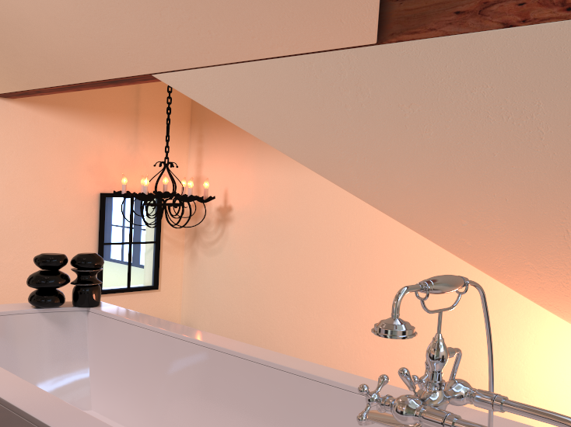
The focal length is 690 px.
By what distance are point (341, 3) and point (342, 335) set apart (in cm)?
228

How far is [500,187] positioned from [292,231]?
2.12 meters

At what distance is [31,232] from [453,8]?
295cm

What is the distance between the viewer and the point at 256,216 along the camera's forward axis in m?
4.22

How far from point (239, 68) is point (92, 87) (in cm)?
109

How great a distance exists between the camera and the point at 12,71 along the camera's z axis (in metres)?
3.25

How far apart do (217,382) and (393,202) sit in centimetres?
82

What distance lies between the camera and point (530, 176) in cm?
188

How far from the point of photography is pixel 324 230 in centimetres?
383

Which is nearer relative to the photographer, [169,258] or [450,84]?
[450,84]

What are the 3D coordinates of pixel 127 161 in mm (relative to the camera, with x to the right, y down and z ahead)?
(-992, -325, 4365)

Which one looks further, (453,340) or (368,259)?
(368,259)

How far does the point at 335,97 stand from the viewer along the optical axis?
2144 millimetres

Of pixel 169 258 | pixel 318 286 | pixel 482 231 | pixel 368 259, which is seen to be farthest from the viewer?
pixel 169 258

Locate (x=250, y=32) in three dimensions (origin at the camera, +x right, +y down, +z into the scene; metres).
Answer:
(-0.11, -0.55, 2.13)

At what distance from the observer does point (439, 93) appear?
1.89 m

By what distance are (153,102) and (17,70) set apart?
1.32 m

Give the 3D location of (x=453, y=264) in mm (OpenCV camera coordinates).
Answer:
(796, 242, 3258)

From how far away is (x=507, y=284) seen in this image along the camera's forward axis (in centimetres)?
222

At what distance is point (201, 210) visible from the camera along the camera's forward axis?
4.60 m

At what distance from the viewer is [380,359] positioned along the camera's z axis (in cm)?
357

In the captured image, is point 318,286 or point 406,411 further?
point 318,286

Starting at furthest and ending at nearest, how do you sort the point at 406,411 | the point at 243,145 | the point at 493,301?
the point at 243,145
the point at 493,301
the point at 406,411
